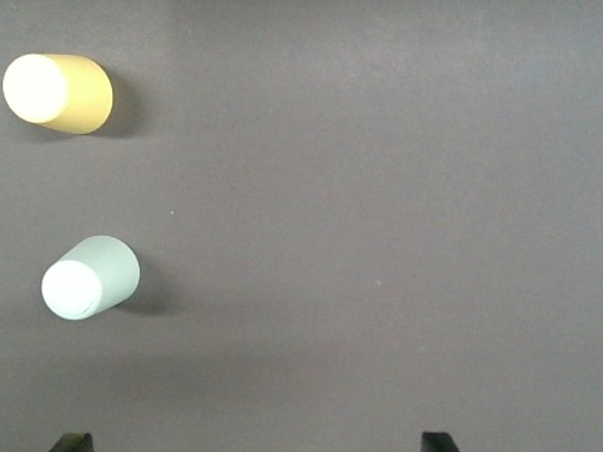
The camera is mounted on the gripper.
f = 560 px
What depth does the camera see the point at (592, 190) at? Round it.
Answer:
That's 56 cm.
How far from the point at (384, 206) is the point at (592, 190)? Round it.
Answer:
About 20 cm, straight-line.
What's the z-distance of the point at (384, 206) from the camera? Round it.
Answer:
That's 56 cm.
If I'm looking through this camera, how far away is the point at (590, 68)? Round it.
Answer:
It's about 54 cm away.
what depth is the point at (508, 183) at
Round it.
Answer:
Depth: 56 cm.
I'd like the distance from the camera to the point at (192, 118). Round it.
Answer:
It's 55 cm away.
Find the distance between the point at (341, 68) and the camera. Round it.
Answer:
Around 54 cm.
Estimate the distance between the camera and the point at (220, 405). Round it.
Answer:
Somewhere near 60 cm.
